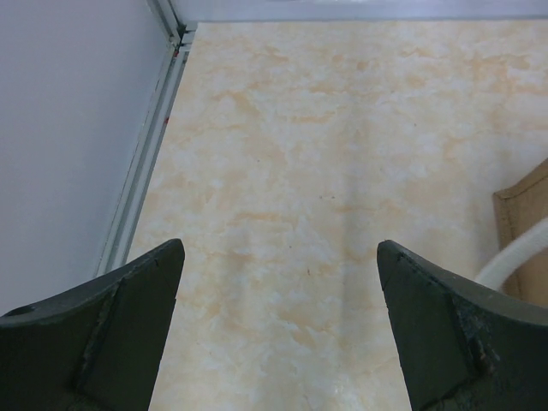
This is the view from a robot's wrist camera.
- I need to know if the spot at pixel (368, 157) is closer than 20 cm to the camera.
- No.
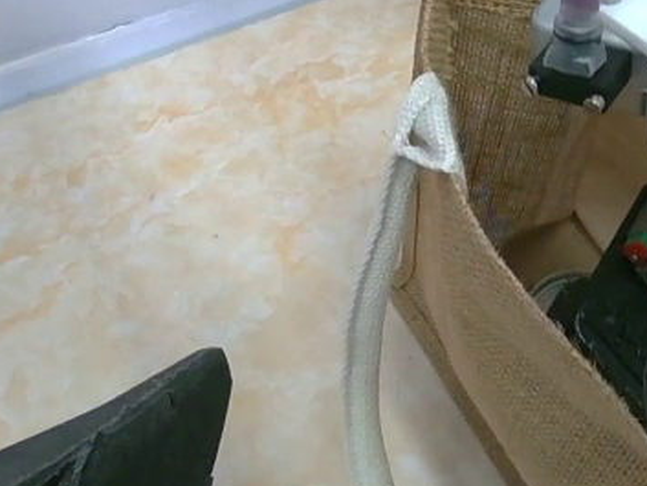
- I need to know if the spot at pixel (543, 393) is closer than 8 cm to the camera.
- No.
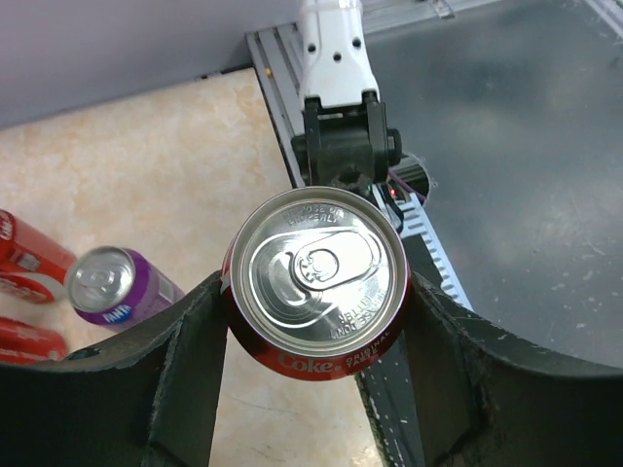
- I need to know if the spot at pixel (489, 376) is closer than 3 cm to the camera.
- No.
